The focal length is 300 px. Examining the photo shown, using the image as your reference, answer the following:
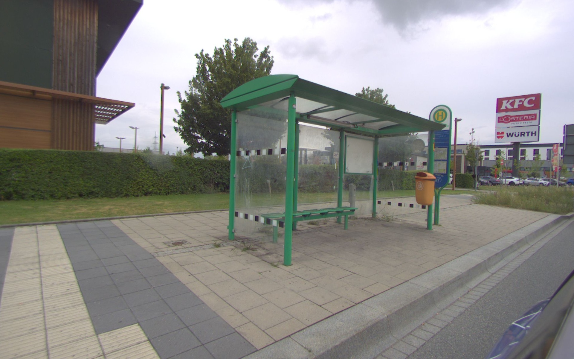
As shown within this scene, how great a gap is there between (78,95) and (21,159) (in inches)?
242

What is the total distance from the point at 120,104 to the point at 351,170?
12297 mm

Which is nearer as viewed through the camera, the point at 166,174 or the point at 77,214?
the point at 77,214

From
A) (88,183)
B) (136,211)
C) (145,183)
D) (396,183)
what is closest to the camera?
(136,211)

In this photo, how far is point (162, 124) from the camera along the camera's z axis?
17429mm

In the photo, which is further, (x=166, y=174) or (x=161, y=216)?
(x=166, y=174)

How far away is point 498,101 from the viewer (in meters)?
71.4

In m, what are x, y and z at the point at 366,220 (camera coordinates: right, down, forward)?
(2.08, 1.07, 7.42)

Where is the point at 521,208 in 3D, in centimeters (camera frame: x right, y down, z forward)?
(932, 122, 1161)

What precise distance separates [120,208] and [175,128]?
6170 mm

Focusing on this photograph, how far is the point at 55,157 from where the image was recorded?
28.0 feet

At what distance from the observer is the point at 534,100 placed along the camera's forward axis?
66955 millimetres

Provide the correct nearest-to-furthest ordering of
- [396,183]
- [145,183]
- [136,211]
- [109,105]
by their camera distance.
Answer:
[136,211] → [145,183] → [109,105] → [396,183]

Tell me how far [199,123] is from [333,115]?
747 cm

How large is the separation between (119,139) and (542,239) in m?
55.3

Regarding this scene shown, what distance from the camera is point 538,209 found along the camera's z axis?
11568 mm

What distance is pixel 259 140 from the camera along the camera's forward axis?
12.7 metres

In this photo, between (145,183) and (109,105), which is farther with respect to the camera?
(109,105)

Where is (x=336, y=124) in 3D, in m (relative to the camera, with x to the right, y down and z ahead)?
(1.23, -1.15, 6.89)

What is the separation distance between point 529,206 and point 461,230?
8232 millimetres

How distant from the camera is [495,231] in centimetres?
684

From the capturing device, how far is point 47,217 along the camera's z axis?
5972 millimetres

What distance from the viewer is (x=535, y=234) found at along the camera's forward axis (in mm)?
7239
